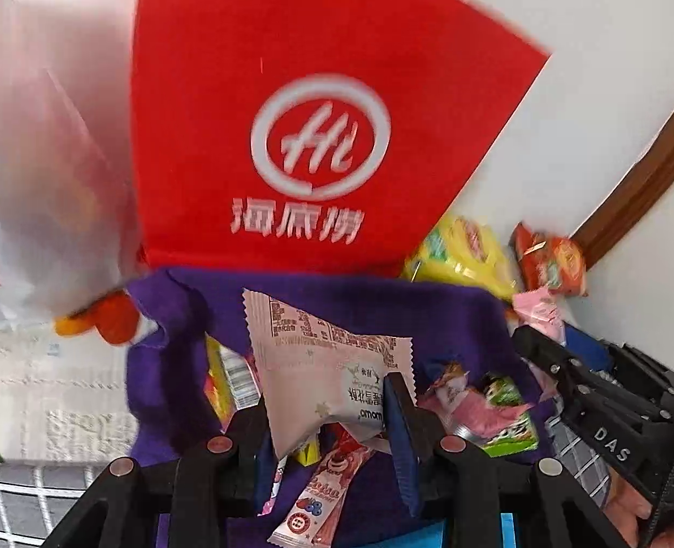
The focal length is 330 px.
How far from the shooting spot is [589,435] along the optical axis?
9.9 cm

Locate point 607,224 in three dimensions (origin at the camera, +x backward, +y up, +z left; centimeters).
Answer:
(-46.6, 10.2, -50.5)

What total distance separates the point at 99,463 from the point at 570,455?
1.513 ft

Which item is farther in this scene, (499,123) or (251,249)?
(251,249)

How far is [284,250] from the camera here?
256 millimetres

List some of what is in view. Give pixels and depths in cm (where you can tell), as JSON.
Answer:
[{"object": "purple cloth bag", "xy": [167, 353], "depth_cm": 19.4}, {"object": "red paper bag", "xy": [286, 110], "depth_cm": 16.8}, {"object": "pale pink-grey snack packet", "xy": [319, 353], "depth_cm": 10.1}, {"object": "red-and-white stick pack", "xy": [325, 495], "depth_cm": 17.2}, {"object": "white plastic bag", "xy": [17, 164]}]

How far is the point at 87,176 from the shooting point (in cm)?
17.5

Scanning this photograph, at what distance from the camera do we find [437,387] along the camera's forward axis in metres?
0.23

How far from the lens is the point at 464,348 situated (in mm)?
312

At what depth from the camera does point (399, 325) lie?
308mm

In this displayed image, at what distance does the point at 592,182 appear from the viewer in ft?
1.38

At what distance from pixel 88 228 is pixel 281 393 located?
0.652 ft

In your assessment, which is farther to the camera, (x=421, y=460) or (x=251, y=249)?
(x=251, y=249)

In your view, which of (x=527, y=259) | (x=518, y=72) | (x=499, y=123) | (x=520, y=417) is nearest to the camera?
(x=518, y=72)

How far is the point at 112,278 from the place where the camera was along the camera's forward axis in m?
0.23

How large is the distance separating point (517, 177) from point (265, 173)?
0.35 metres

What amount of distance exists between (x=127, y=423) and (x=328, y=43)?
0.27 metres

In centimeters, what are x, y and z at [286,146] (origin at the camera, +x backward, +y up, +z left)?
(-18.7, 7.6, 3.0)
